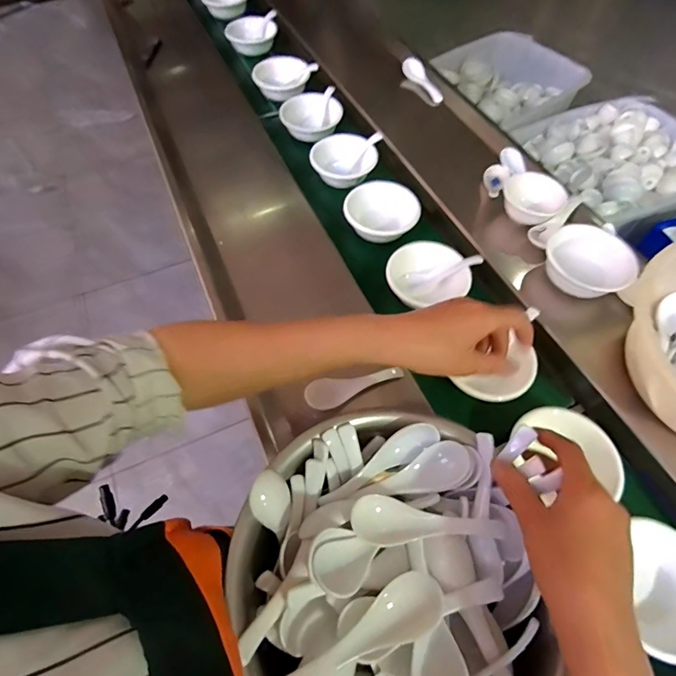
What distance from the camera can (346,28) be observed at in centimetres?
139.2

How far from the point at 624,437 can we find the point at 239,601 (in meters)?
0.484

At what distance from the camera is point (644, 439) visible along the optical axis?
487mm

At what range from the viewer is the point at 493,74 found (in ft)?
5.976

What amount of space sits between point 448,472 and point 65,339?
1.031 ft

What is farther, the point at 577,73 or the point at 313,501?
the point at 577,73

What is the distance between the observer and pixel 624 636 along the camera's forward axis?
217 mm

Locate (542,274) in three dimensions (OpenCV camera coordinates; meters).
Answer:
(0.295, -0.091, 0.576)

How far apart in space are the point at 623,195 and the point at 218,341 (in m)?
1.481

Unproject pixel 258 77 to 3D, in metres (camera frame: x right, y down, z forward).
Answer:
(-0.165, -0.540, 0.831)

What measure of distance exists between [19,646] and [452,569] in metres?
0.254

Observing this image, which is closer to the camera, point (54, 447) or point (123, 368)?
point (54, 447)

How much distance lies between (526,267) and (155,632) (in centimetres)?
59.2

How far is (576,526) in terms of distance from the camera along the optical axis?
24.7 centimetres

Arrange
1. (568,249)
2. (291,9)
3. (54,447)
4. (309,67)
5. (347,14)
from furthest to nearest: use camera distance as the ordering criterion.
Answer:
(347,14), (291,9), (309,67), (568,249), (54,447)

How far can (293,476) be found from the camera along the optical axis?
13.32 inches

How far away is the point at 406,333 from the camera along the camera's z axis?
0.307 metres

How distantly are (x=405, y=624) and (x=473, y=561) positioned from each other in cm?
6.6

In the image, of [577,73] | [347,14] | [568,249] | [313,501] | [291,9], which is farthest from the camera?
[577,73]

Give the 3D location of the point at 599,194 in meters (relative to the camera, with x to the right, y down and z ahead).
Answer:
(0.872, -0.480, 1.336)

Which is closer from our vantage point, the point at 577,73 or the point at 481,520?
the point at 481,520

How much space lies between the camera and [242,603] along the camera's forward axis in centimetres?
29.2

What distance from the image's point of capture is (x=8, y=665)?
0.151 m
